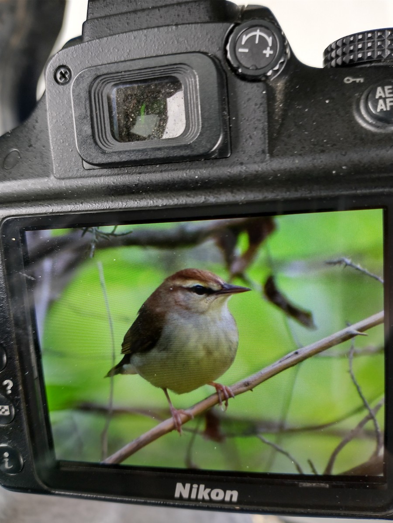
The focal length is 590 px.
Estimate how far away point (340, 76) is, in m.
0.091
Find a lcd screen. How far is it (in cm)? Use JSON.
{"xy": [265, 326], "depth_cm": 9.9}
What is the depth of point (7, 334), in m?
0.108
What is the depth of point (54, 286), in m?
0.105
